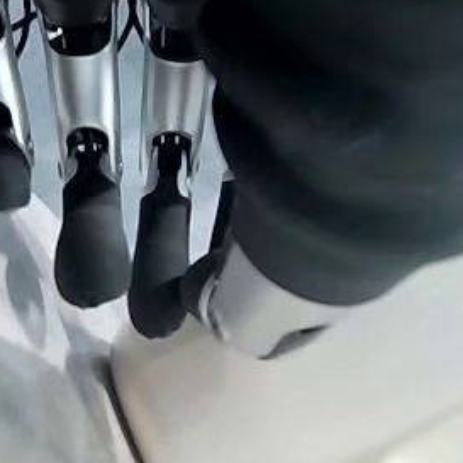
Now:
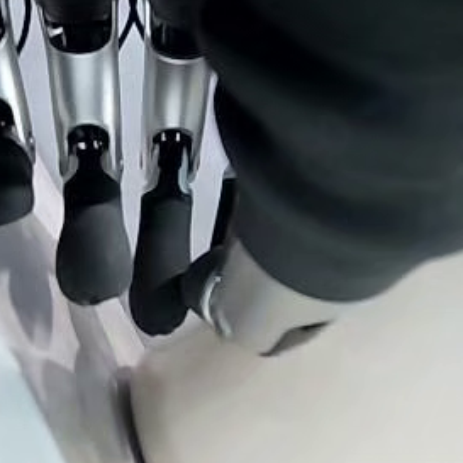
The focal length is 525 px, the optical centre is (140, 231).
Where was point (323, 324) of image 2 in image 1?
on the gripper
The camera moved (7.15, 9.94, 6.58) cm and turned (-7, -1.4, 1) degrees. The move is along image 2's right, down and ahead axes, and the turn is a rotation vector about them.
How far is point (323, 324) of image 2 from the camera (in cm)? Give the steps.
In image 1: it moves with the camera, so can't triangulate
Depth ≈ 9.9 cm
